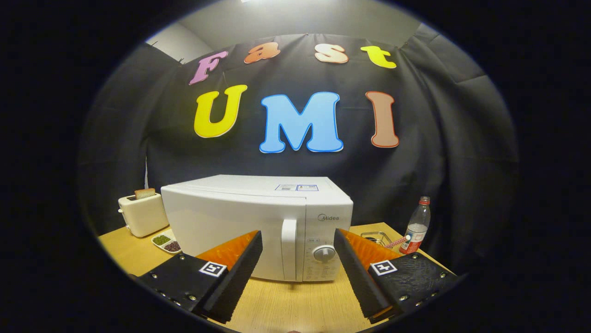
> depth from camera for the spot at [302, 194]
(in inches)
9.6in.
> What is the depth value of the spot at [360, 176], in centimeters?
58.4cm.
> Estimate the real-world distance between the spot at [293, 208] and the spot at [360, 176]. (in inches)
17.9in.
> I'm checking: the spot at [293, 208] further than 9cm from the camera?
Yes.
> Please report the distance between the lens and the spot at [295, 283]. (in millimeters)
245mm.
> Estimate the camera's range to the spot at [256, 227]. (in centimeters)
21.6cm.
